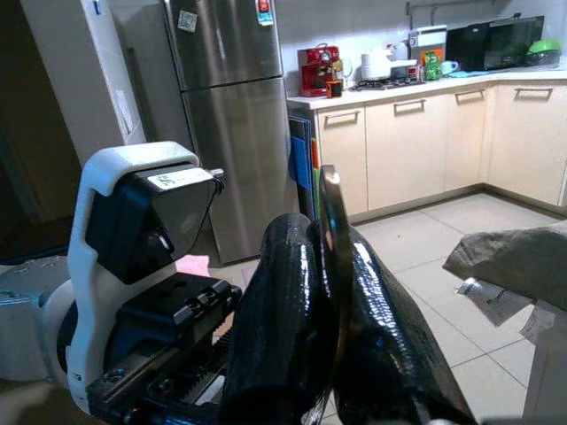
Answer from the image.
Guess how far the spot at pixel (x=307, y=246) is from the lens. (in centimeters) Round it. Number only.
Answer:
7
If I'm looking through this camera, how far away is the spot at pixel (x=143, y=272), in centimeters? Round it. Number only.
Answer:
14
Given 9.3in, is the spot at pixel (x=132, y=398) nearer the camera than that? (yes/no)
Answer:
yes
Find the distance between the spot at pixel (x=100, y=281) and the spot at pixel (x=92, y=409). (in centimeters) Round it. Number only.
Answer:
4
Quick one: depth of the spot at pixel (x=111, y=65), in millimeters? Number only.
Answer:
1076
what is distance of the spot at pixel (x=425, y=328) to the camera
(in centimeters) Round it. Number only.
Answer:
6
